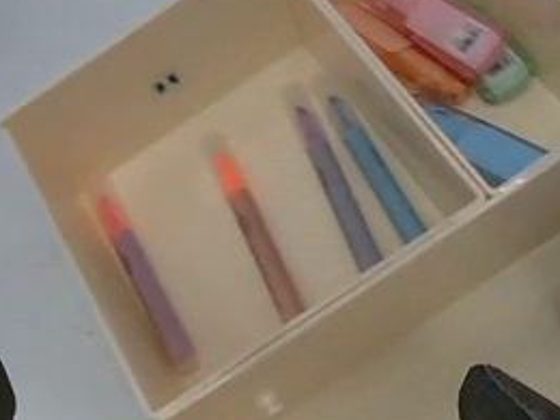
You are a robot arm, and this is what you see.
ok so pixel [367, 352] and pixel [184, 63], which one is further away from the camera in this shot Farther: pixel [184, 63]
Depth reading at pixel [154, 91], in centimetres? Roughly 42.0 cm from the viewpoint.
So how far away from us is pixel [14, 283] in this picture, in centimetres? Its depth is about 43.5 cm.
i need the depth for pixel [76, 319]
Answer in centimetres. 41.6 cm from the camera.
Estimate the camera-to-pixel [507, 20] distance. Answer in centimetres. 39.9 cm, roughly.
